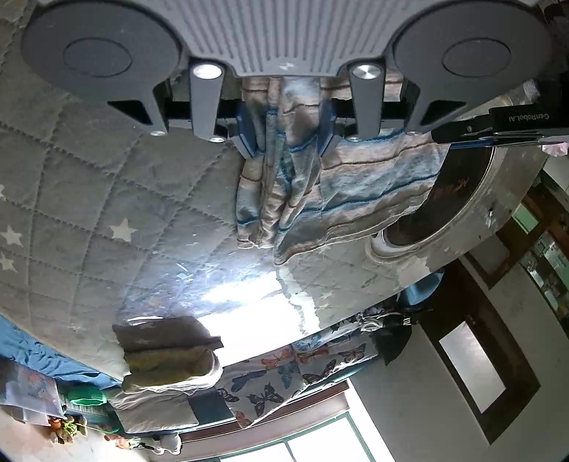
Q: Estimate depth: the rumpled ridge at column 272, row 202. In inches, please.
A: ~6.7 inches
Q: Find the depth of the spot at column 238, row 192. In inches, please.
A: ~7.2 inches
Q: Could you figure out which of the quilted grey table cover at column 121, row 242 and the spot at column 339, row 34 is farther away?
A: the quilted grey table cover at column 121, row 242
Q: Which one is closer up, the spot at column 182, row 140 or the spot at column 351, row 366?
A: the spot at column 182, row 140
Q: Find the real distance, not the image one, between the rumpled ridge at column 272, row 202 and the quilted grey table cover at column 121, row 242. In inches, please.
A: ~5.0 inches
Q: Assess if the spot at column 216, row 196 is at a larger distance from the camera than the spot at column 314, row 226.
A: no
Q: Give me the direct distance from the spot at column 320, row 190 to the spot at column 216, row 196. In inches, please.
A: ~3.0 inches
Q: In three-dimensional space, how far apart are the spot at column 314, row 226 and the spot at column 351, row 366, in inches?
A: ~78.3 inches
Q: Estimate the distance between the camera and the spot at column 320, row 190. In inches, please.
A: ~7.8 inches
